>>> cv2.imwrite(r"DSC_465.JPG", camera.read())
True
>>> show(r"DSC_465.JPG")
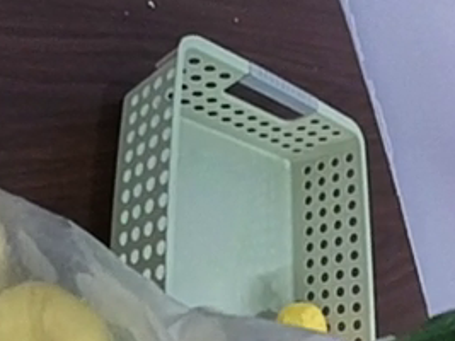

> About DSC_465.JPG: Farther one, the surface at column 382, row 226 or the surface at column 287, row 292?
the surface at column 382, row 226
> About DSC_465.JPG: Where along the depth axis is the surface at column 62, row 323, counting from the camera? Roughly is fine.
9 inches
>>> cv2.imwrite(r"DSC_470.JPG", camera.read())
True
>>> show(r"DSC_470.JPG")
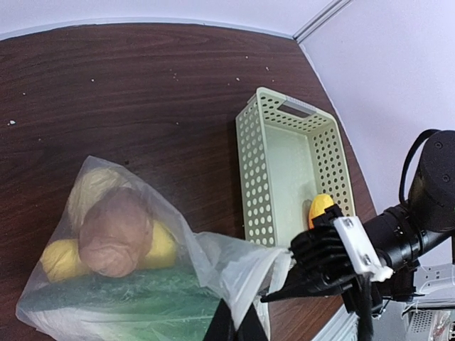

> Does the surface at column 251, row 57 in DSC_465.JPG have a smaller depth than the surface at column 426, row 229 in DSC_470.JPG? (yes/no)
no
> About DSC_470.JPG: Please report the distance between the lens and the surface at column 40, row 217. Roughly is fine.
9 inches
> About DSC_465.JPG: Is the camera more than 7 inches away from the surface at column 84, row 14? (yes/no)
yes
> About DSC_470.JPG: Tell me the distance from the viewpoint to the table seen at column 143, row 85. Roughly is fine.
14 inches
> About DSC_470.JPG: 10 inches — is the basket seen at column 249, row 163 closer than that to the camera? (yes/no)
no
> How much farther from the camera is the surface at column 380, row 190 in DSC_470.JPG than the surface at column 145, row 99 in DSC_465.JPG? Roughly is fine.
9 inches
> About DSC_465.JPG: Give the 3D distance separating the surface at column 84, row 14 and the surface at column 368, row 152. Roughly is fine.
15 inches
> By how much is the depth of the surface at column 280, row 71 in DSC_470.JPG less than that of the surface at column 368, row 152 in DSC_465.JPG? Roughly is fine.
5 inches
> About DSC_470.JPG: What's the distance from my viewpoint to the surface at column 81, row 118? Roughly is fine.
11 inches
